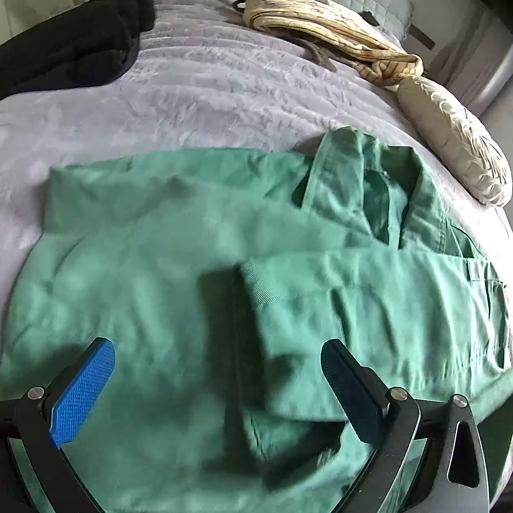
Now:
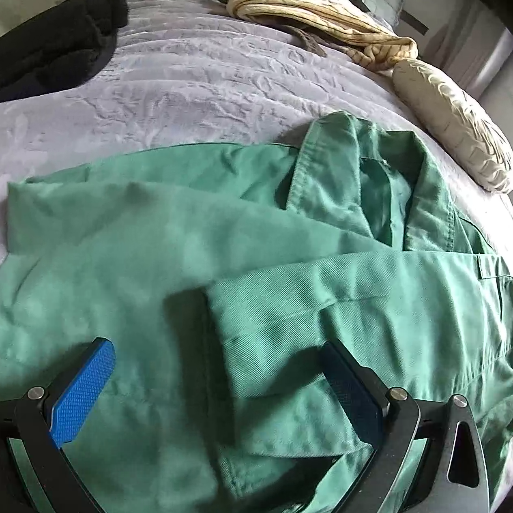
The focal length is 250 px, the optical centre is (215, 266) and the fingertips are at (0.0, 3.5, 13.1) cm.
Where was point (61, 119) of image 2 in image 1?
[95, 113]
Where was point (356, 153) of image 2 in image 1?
[361, 164]
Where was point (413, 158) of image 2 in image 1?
[410, 171]
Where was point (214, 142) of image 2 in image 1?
[241, 148]
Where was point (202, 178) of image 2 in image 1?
[232, 178]
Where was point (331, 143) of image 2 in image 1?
[339, 155]
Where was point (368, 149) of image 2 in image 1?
[371, 162]
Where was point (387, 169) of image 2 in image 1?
[386, 180]
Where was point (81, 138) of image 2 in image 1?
[116, 133]
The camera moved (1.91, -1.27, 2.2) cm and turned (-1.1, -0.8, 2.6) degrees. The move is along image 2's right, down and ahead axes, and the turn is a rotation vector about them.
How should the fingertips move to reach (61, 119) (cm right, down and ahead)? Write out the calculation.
In image 1: (95, 113)
Lens distortion: too large to triangulate
Depth by eye ~ 15.7 cm
Right of the camera ~ -13.3 cm
Down from the camera ~ -12.7 cm
Offset = (right, down, depth) - fingertips = (-13.3, -12.7, 15.7) - (0.0, 3.5, 13.1) = (-13.3, -16.2, 2.6) cm
Between the fingers? no
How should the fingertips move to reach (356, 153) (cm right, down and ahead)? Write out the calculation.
In image 1: (361, 164)
Lens distortion: too large to triangulate
Depth by eye ~ 14.5 cm
Right of the camera ~ 10.1 cm
Down from the camera ~ -8.2 cm
Offset = (right, down, depth) - fingertips = (10.1, -8.2, 14.5) - (0.0, 3.5, 13.1) = (10.1, -11.7, 1.4) cm
Between the fingers? no
